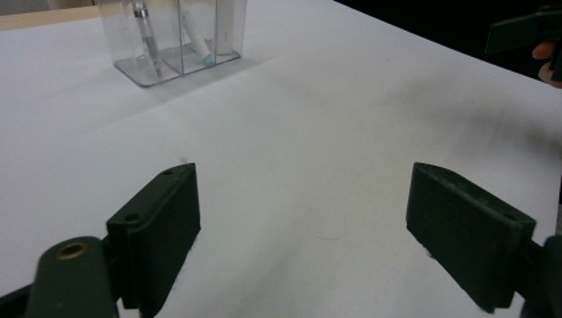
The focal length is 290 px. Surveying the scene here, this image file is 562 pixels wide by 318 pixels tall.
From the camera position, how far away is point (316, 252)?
174 millimetres

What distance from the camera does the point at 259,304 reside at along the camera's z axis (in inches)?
5.79

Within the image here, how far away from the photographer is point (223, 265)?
0.159 metres

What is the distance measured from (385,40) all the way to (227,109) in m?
0.327

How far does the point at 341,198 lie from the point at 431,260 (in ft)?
0.227

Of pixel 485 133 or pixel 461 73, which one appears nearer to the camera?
pixel 485 133

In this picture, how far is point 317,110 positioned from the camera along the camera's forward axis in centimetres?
28.6

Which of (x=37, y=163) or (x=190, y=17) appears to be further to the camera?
(x=190, y=17)

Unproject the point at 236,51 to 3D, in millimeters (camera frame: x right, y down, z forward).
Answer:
(-51, -124, 328)

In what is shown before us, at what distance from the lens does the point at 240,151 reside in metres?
0.226

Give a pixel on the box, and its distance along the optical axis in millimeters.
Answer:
(174,40), 257 millimeters

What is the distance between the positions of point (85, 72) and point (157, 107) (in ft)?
0.291

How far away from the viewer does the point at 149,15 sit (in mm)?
227

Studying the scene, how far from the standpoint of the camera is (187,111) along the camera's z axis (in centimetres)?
25.1

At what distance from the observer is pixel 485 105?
354 millimetres

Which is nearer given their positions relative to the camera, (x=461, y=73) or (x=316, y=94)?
(x=316, y=94)

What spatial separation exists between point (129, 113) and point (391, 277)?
22.9 cm

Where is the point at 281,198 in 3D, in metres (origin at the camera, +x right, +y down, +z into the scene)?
(0.001, 0.027, 0.199)
